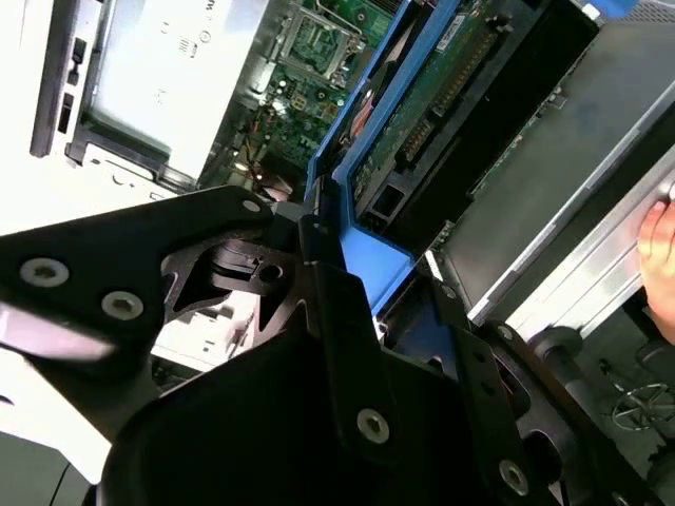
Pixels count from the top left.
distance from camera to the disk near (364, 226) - 13.6 centimeters.
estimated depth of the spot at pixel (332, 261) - 10.5 centimeters.
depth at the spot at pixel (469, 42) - 11.3 centimeters.
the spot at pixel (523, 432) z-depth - 10.6 centimeters.
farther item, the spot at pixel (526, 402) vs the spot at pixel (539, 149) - The spot at pixel (539, 149).
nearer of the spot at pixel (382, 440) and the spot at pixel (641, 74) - The spot at pixel (382, 440).
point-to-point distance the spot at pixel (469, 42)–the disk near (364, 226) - 6.0 centimeters.
